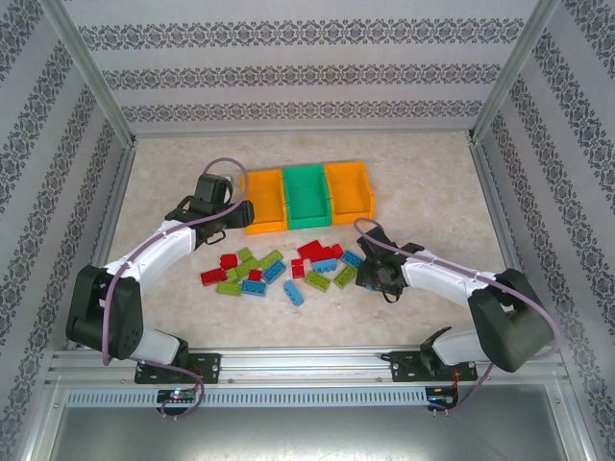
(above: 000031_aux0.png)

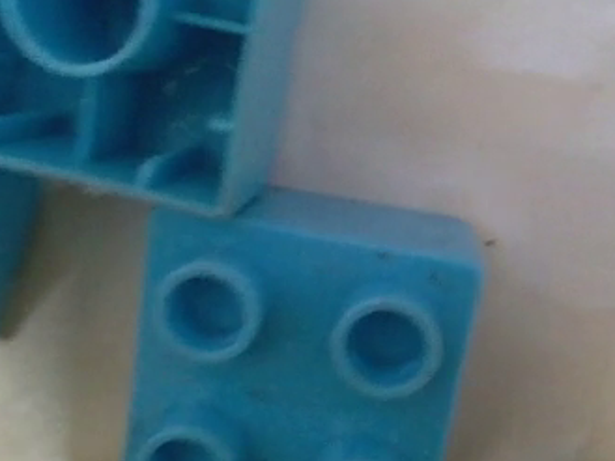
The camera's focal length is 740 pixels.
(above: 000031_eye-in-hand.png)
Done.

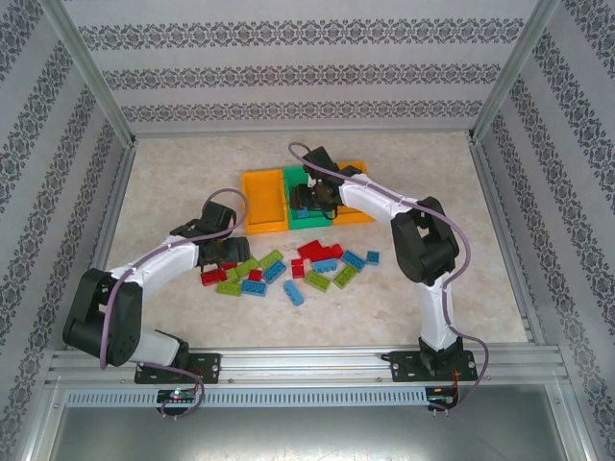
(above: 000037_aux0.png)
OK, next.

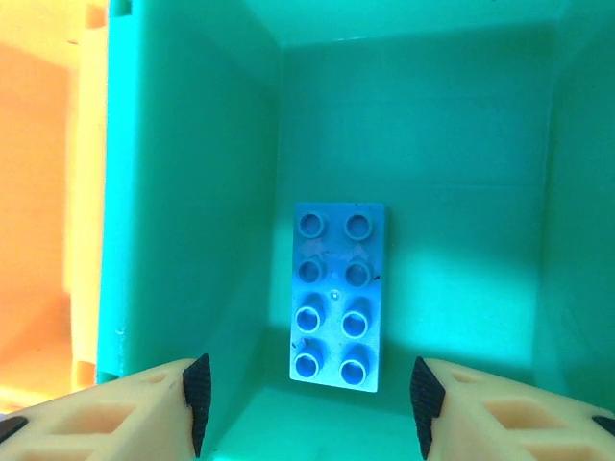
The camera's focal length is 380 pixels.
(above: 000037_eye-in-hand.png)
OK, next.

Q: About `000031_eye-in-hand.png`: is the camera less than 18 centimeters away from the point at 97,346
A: Yep
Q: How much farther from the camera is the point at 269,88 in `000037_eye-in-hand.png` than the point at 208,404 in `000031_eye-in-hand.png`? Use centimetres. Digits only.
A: 7.2
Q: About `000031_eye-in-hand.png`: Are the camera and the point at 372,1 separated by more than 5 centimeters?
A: Yep
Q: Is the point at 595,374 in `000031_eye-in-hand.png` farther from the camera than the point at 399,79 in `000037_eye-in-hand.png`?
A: Nope
